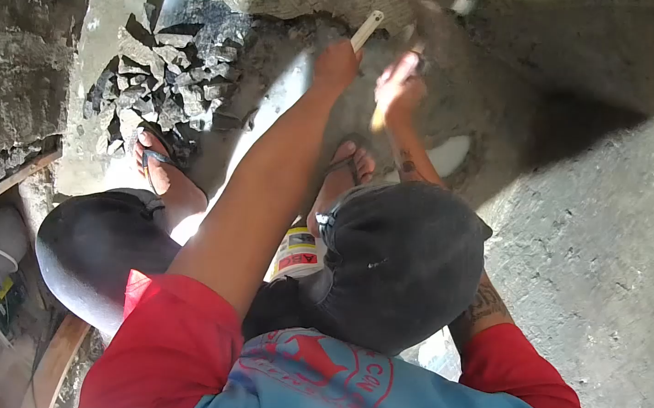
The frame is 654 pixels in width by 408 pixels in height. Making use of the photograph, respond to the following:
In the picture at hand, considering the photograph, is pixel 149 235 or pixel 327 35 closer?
pixel 149 235

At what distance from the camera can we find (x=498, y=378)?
0.207 m

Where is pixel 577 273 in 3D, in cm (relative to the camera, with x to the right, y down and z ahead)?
(60.4, 18.0, 46.8)

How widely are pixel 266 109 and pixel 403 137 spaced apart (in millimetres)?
338

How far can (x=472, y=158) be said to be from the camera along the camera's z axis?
0.713 meters

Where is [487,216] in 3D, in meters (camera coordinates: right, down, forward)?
(0.497, 0.043, 0.781)

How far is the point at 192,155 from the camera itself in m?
0.604

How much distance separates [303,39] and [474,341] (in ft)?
2.061

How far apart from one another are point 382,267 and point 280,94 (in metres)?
0.522

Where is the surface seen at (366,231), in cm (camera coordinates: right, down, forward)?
(2.9, 2.1, 21.3)

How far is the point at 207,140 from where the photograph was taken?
0.611 m

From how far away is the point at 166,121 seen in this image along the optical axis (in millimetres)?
560

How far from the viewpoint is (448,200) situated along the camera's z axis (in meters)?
0.196

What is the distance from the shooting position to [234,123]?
0.612m

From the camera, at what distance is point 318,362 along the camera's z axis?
249 mm

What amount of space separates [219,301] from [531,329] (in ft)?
2.544

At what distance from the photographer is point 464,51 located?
556 mm

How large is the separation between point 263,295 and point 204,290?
279 millimetres

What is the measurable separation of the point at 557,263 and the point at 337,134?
66.1 centimetres
